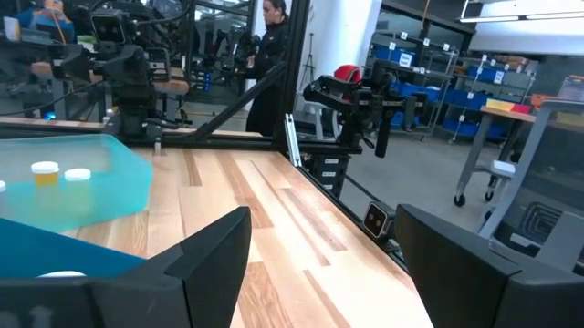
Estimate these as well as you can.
From the viewpoint of this photo, the spot at (509, 35) is 4.0m away.
The spot at (351, 54) is at a depth of 5.0m.
Of the two, the spot at (376, 164) and the spot at (66, 250), the farther is the spot at (376, 164).
In camera coordinates, the spot at (397, 190) has a depth of 2.9m.
The distance between the lens and the spot at (396, 40) is 4.4m.
From the look of it, the spot at (453, 198) is 3.1m from the camera.
The direct distance between the spot at (509, 35) and the spot at (397, 190) works out to 3.0m.
